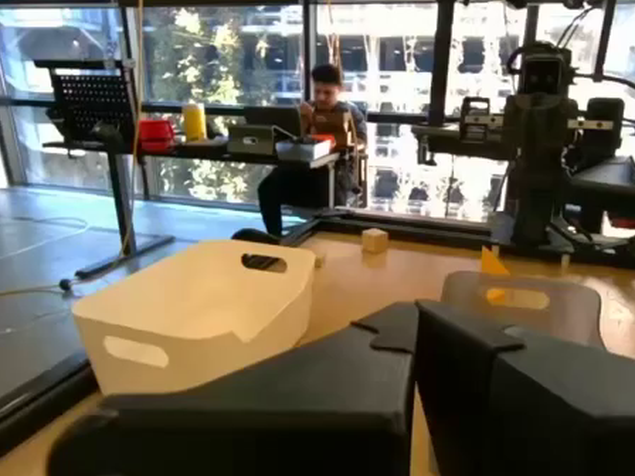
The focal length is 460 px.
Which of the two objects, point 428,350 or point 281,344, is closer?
point 428,350

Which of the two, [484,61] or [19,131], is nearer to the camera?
[484,61]

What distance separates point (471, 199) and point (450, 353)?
257.2 centimetres

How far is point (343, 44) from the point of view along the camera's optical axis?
2.595m

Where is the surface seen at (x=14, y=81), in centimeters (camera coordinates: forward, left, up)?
(359.9, 217.8, 113.6)

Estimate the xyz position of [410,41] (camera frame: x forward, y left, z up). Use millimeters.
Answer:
(2459, -507, 1069)

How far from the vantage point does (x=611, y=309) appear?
51.9 cm

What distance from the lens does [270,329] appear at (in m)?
0.408

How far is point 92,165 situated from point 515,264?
12.131 feet

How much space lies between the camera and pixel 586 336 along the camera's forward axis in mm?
403

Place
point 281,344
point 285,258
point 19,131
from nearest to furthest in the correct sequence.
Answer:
1. point 281,344
2. point 285,258
3. point 19,131

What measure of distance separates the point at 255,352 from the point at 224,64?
2.868m

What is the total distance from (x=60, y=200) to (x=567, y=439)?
4.277m

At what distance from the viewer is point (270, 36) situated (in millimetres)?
2800

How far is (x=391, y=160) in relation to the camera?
2665 mm

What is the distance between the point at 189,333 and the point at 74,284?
243.0cm

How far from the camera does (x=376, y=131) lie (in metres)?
2.651

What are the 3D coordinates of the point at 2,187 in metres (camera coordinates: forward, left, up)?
(3.993, 2.517, 0.404)

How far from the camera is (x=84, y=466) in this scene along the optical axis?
0.046 m

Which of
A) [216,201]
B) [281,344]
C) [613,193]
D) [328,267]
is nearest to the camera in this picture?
[281,344]

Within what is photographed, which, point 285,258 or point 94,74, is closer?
point 285,258

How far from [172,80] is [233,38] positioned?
519 mm

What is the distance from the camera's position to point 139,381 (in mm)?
385
